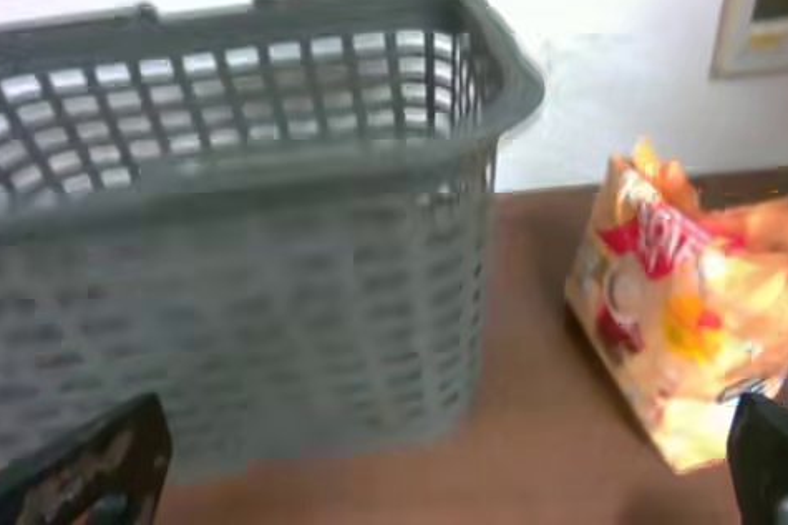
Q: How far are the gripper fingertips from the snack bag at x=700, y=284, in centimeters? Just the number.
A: 28.0
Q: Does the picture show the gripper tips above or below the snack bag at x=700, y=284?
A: below
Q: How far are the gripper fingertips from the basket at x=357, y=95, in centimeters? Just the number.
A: 43.2
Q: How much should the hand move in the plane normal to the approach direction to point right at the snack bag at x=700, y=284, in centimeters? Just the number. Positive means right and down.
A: [15.0, 10.0]
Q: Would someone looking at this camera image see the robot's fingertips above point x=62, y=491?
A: yes
